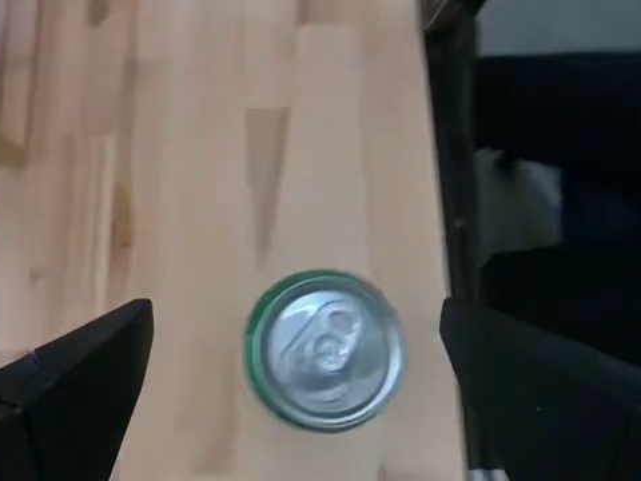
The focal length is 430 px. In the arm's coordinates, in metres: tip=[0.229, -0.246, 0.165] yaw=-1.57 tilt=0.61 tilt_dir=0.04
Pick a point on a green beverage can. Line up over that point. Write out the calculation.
Green beverage can: at (326, 350)
Where the gripper would land: (293, 333)
Gap right in the picture ≈ 0.012 m
Gap up in the picture ≈ -0.007 m
Picture right, in the arm's axes = (cos(yaw), sin(yaw)) = (cos(-1.57), sin(-1.57)) = (0.001, -1.000)
Picture up, in the arm's axes = (-sin(yaw), cos(yaw)) = (1.000, 0.001)
Move = gap right · picture right + gap up · picture up = 0.012 · (0.001, -1.000) + (-0.007) · (1.000, 0.001) = (-0.007, -0.012) m
Target = tip + move = (0.229, -0.246) + (-0.007, -0.012) = (0.222, -0.258) m
Length of the move = √((-0.007)² + (-0.012)²) = 0.014 m
Already lined up (within 0.02 m)? 0.014 < 0.02, so yes
